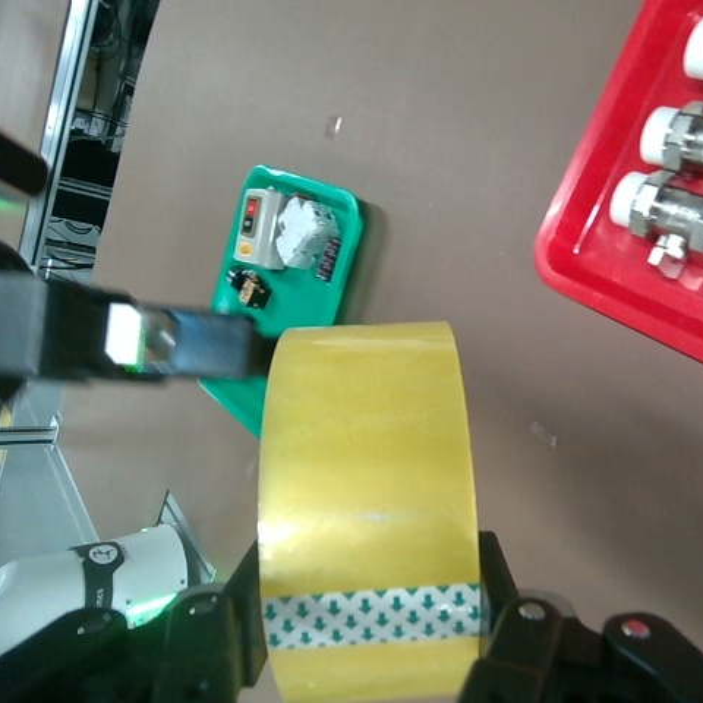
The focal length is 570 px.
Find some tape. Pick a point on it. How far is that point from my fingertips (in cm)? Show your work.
Where the fingertips would meet: at (383, 560), depth ≈ 16.4 cm
Tape: at (366, 498), depth ≈ 13.0 cm
Ahead = object depth − fingertip depth = 13.0 − 16.4 = -3.4 cm
Right of the fingertips ≈ -0.2 cm
Down from the fingertips ≈ -2.7 cm
Distance = √(ahead² + right² + down²) = √((-3.4)² + (-0.2)² + (-2.7)²) = 4.3 cm
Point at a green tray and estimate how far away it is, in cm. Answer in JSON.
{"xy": [305, 300], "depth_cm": 72.8}
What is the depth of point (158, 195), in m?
1.063
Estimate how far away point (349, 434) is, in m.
0.135
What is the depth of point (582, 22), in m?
0.498
